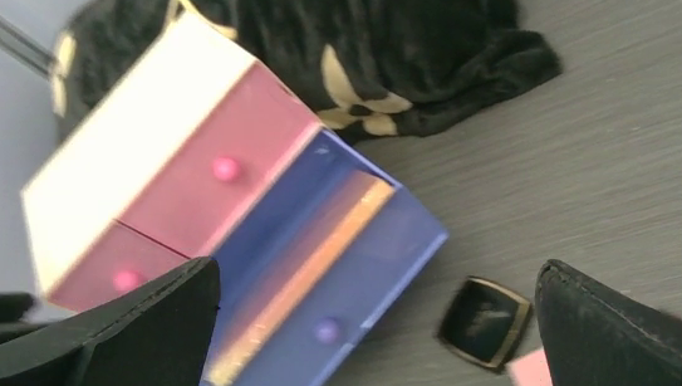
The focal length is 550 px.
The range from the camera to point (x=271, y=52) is 0.560 m.
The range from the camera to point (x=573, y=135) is 0.485 m.
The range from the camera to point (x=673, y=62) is 0.462 m.
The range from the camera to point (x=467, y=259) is 0.486 m.
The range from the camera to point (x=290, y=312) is 0.363 m.
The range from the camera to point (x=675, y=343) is 0.082 m.
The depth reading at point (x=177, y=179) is 0.404 m.
